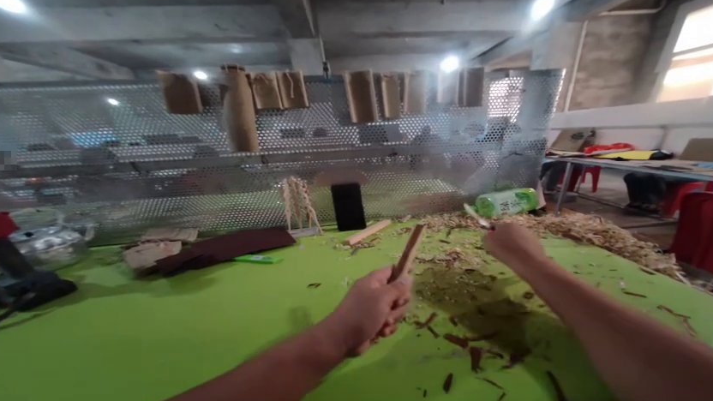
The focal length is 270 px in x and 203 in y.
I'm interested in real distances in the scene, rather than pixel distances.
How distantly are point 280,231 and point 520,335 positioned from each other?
1.920 ft

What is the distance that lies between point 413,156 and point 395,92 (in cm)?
444.0

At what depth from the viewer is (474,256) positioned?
1.764 ft

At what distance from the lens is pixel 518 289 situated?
41.4cm

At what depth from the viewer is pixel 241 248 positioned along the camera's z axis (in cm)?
65.6

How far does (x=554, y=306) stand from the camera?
12.15 inches

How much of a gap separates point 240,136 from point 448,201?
0.684 metres

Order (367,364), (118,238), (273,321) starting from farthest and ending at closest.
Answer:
1. (118,238)
2. (273,321)
3. (367,364)

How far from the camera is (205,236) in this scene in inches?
32.41

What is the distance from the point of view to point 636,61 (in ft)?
14.951

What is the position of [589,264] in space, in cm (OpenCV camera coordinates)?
(44.2, 15.9, 47.3)

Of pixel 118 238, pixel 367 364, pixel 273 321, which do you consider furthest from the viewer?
pixel 118 238

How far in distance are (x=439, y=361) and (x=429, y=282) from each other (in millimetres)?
176

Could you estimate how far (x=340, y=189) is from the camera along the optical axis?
750 millimetres

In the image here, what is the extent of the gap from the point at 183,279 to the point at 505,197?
825 mm

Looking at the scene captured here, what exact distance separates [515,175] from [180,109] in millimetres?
898

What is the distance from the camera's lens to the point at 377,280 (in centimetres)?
31.4

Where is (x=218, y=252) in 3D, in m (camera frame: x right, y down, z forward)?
(-0.308, 0.156, 0.629)

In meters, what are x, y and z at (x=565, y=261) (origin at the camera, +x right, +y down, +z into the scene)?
(0.416, 0.159, 0.499)

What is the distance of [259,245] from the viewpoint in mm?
678

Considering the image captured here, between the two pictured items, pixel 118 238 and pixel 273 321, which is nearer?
pixel 273 321
